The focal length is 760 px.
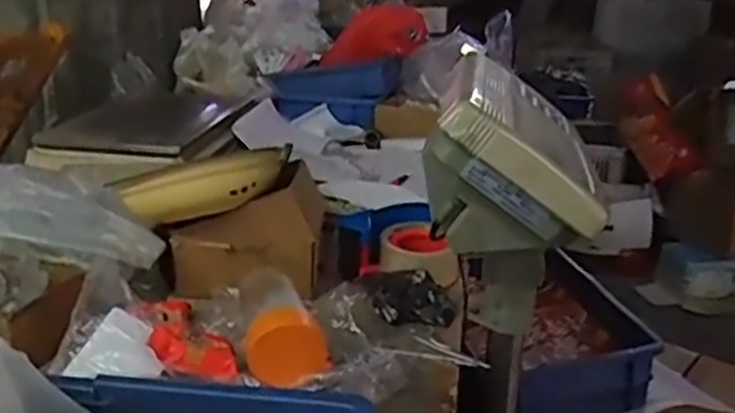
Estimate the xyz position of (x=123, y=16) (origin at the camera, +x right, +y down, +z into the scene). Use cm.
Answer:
(-55.9, -43.4, 173.9)

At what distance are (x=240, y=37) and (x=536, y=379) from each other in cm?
111.7

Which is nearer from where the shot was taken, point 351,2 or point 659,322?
point 659,322

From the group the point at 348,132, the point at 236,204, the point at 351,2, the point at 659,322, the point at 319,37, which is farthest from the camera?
the point at 351,2

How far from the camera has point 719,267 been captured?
2.342 metres

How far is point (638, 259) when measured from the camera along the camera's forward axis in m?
2.572

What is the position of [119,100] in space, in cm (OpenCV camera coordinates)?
(-52.7, -22.4, 161.3)

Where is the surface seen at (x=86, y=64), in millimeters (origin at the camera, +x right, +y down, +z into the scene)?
(-619, -312, 1673)

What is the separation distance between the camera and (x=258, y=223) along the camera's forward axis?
85.3cm

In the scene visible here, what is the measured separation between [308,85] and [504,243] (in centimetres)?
114.8

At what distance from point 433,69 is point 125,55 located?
74.4 cm

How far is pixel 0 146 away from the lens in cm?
165.8

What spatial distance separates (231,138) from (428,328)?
65.8 cm

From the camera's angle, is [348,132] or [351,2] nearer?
[348,132]

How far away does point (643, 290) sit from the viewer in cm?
257.0

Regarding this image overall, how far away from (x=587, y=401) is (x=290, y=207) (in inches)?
25.85

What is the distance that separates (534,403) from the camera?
1.210m

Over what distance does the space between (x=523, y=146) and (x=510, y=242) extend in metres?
0.099

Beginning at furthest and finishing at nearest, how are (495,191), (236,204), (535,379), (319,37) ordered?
(319,37) > (535,379) > (236,204) > (495,191)

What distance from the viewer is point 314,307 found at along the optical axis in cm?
87.0

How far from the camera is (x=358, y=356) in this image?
29.29 inches

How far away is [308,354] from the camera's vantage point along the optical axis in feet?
2.289

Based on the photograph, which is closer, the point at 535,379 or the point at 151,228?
the point at 151,228
